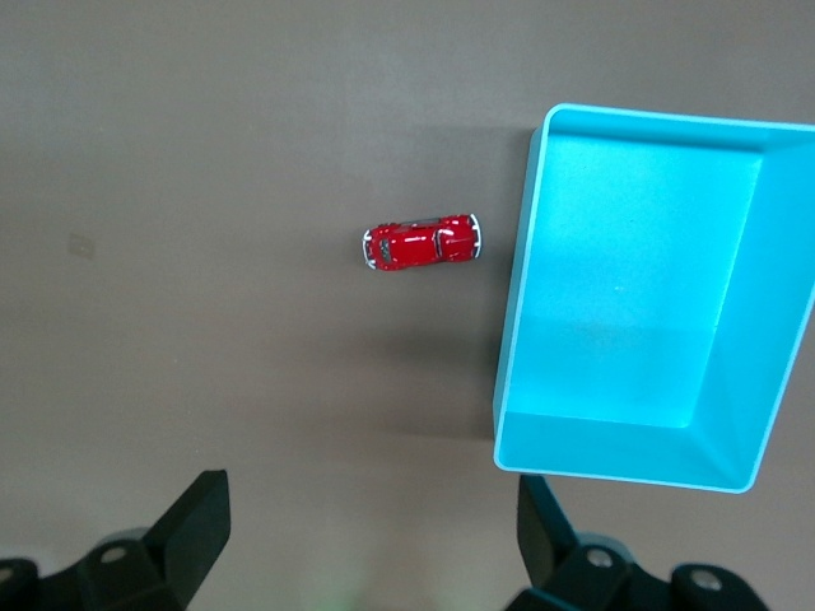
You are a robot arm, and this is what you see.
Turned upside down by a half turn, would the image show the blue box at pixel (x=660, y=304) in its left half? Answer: yes
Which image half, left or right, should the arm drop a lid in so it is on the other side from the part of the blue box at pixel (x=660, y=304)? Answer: left
